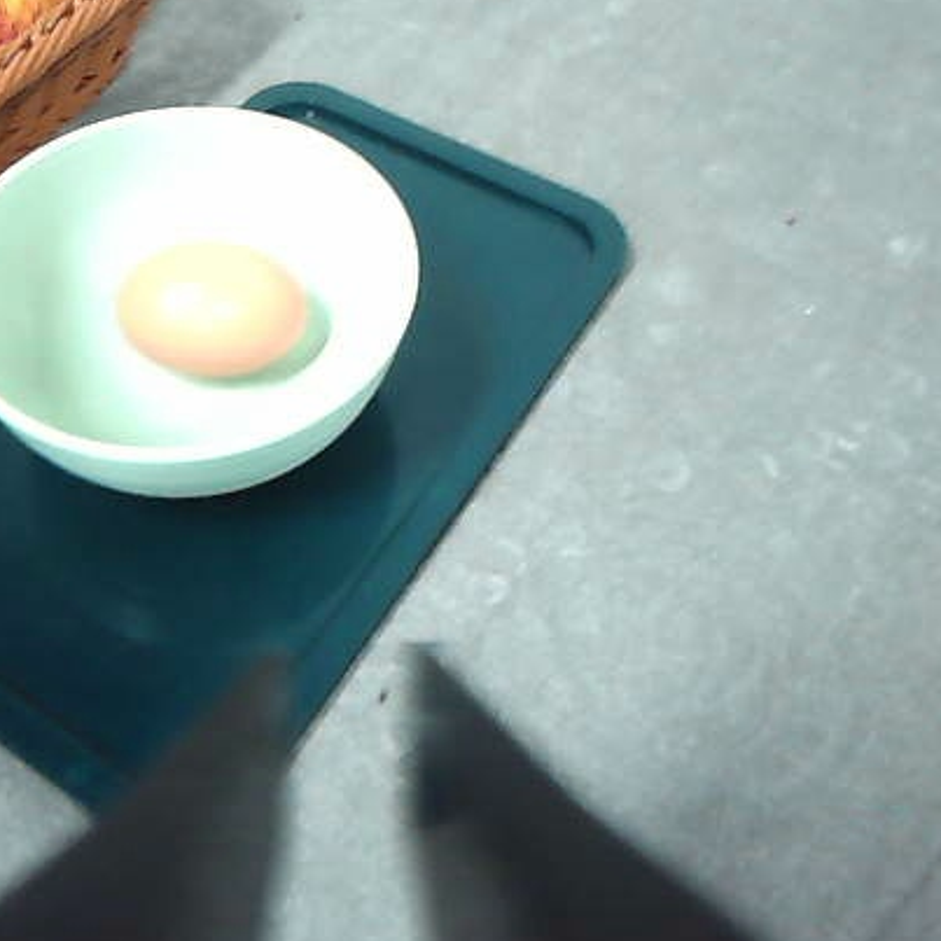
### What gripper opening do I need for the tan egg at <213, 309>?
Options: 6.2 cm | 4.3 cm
6.2 cm

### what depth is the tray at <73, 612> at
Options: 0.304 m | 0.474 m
0.304 m

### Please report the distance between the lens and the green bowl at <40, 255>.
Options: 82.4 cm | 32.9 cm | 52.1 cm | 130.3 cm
32.9 cm

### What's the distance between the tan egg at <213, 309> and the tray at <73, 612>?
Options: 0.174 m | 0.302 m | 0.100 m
0.100 m

